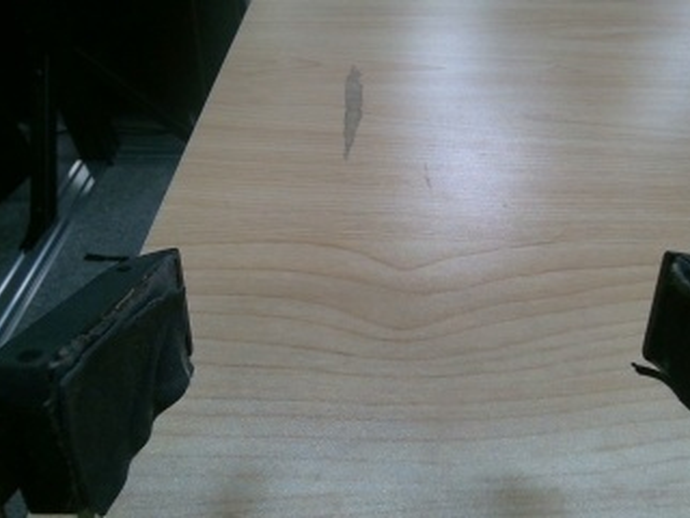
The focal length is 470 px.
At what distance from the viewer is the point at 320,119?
23.0 centimetres

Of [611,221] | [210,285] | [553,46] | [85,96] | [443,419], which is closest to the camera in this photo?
[443,419]

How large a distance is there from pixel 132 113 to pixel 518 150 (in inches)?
49.51

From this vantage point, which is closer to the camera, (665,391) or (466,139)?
(665,391)

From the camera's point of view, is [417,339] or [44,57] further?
[44,57]

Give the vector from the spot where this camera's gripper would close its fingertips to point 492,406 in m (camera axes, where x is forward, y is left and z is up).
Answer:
(0.014, -0.025, -0.033)

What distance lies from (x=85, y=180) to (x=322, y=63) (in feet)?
3.704

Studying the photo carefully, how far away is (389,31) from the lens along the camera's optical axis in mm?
308

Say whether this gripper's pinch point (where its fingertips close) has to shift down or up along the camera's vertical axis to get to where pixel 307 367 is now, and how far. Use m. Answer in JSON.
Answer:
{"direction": "down", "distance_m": 0.024}

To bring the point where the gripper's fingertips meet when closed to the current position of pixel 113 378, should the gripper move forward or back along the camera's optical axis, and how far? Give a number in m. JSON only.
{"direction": "back", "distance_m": 0.045}

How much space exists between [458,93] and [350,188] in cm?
10.4

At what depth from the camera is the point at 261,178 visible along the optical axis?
19.6cm

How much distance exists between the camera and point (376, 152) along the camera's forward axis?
0.693 feet

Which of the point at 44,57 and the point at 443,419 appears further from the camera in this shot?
the point at 44,57

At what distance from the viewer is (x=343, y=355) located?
0.454 ft

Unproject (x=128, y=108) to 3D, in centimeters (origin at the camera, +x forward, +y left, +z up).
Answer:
(123.9, 56.0, 38.9)

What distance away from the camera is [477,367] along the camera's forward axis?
0.444 ft

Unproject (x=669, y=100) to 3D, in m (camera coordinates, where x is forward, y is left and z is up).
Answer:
(0.252, -0.182, 0.089)

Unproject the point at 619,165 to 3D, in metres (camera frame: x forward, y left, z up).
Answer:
(0.207, -0.126, 0.043)

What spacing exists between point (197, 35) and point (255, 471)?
1195mm

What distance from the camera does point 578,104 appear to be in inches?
9.66

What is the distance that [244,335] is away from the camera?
14.3 cm

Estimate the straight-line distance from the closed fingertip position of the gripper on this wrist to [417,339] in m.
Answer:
0.035

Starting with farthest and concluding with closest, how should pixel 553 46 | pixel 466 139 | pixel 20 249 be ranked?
pixel 20 249, pixel 553 46, pixel 466 139

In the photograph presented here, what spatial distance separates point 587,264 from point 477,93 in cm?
12.8

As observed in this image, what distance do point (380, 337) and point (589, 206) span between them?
11.0cm

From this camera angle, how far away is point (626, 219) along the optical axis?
0.596 ft
